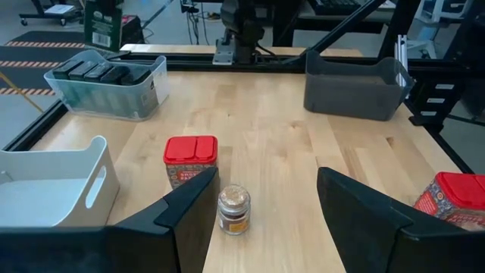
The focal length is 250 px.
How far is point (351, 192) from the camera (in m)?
0.079
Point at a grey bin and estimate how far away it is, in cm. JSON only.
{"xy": [351, 90], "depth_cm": 46.2}
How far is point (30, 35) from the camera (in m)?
3.108
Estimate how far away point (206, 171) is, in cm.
9.9
